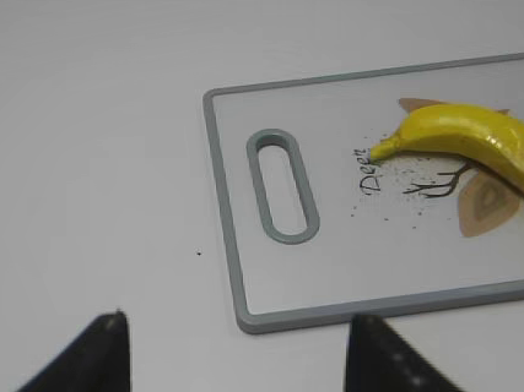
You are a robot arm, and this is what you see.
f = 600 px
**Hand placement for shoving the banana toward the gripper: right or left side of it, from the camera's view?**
right

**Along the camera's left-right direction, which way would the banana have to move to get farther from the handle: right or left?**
right

